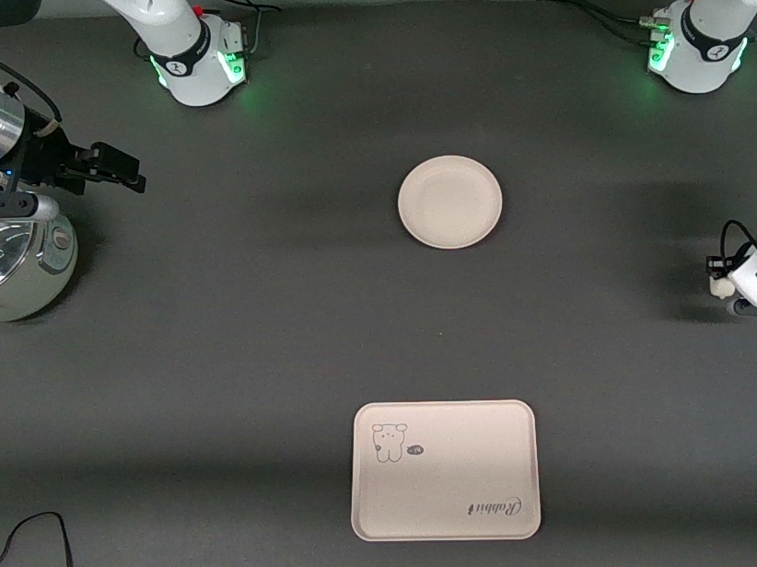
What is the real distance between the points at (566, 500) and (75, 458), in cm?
82.8
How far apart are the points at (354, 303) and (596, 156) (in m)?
0.556
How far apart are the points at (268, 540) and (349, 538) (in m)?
0.131
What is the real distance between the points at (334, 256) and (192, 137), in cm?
41.4
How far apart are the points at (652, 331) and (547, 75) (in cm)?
57.4
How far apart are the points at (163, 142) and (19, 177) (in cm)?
63.9
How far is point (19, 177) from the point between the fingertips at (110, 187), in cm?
13.5
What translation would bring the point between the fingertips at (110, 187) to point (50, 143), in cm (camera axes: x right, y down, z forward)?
0.9, -2.7, -13.6
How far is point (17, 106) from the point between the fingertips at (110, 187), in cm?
18.6
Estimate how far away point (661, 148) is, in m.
1.184
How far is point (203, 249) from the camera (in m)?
1.153
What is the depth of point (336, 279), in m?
1.123
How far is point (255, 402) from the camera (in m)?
1.047
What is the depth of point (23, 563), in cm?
97.5
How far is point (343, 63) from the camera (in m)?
1.283
